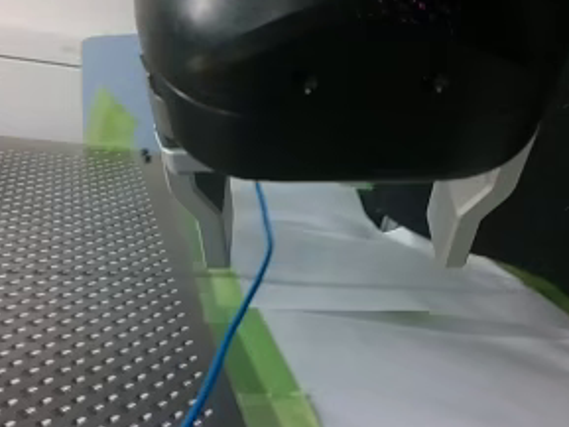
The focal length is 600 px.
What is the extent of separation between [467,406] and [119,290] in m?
0.304

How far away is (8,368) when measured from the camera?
0.396m

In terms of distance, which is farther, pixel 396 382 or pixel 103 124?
pixel 103 124

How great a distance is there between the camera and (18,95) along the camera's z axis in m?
1.222

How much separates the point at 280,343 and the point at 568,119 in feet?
1.484

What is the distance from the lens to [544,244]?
754 mm

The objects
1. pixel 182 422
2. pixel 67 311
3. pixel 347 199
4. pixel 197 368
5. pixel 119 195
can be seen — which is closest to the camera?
pixel 182 422

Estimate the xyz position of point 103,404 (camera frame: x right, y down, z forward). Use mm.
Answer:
(-116, 122, 381)

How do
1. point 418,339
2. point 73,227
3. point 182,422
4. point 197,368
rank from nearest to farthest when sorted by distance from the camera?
point 182,422 < point 197,368 < point 418,339 < point 73,227

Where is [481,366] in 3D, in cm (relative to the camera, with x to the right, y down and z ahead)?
(17.5, 13.7, 52.9)

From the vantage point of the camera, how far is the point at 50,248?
0.562m

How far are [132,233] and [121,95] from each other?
606 millimetres

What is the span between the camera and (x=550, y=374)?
54.2cm

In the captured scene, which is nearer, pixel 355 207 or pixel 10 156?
pixel 10 156

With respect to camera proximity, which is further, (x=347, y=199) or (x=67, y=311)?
(x=347, y=199)

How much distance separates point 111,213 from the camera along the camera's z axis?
0.670 m

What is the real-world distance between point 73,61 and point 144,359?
3.235ft

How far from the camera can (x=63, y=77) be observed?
4.053ft

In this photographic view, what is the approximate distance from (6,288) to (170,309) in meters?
0.131

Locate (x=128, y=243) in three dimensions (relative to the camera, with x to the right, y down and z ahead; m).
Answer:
(-0.158, 0.030, 0.607)

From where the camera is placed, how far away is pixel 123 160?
84.9cm

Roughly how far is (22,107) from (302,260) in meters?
0.827

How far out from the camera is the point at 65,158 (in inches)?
31.80
